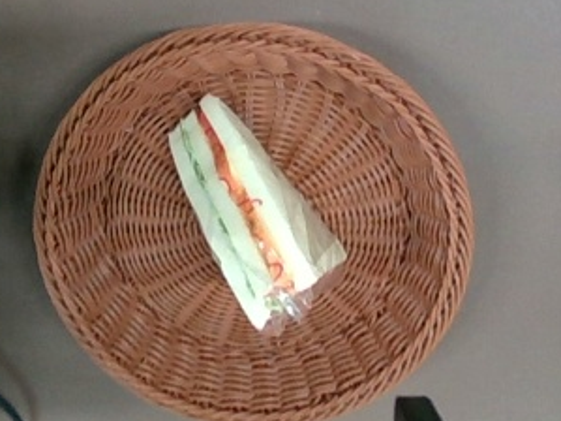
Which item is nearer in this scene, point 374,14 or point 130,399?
point 374,14

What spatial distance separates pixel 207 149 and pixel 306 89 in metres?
0.08

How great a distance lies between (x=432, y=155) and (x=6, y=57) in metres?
0.30

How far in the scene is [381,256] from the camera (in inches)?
20.90

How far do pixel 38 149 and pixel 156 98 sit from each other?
0.339 feet

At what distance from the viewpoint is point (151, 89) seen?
474mm

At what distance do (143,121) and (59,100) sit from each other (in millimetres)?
66

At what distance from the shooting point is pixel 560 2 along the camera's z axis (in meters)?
0.47

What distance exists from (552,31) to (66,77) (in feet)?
1.10

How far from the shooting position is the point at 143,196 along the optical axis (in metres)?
0.52

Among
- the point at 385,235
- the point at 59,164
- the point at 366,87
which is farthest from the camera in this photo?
the point at 385,235

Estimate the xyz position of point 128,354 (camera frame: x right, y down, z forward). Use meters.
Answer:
(-0.111, 0.104, 0.536)

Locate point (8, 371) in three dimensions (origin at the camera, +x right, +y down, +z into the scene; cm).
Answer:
(-22.2, 13.0, 60.1)

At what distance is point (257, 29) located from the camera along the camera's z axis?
0.43 m

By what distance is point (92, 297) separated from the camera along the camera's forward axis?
1.730 ft

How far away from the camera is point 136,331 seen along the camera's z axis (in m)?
0.55

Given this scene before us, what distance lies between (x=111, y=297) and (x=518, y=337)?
312 millimetres

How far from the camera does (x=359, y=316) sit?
1.801 feet

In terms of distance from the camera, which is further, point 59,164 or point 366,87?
point 59,164

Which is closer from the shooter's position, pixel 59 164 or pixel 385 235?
pixel 59 164

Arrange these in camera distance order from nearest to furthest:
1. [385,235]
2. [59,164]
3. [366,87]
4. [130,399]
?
[366,87] → [59,164] → [385,235] → [130,399]

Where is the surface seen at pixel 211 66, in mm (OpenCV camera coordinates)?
(-45, -94, 470)

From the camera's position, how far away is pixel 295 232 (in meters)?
0.43
